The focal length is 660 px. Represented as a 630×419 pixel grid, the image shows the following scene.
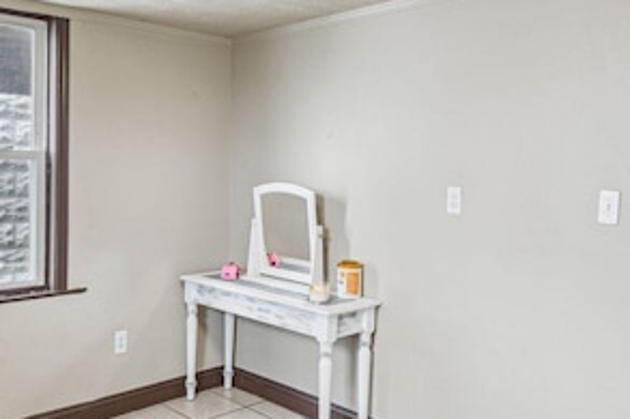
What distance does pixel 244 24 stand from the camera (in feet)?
12.3

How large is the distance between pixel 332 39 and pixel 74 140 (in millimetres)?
1488

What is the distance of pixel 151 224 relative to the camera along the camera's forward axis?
389cm

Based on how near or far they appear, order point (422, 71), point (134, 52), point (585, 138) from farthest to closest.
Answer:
1. point (134, 52)
2. point (422, 71)
3. point (585, 138)

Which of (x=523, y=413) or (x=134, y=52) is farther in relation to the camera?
(x=134, y=52)

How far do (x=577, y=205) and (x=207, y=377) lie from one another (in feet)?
8.40

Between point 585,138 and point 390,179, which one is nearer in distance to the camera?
point 585,138

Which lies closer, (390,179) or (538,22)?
(538,22)

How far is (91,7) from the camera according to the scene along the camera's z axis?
339 centimetres

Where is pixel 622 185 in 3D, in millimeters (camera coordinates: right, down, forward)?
(1159, -94, 2512)

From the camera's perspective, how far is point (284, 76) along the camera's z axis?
3.88 m

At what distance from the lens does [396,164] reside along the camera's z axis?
3309 mm

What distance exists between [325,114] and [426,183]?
78cm

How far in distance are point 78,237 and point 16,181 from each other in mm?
429

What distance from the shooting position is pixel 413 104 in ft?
10.5

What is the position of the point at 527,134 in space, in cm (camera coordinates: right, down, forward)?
(90, -32, 279)

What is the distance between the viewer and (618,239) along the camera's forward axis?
253cm

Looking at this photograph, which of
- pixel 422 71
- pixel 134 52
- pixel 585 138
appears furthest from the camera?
pixel 134 52

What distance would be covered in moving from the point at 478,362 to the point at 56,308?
2.15 meters

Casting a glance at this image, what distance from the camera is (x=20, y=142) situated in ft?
11.2

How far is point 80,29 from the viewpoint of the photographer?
349cm

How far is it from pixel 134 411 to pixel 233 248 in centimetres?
114

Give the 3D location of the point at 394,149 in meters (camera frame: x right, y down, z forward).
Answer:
(0.40, -0.31, 3.31)
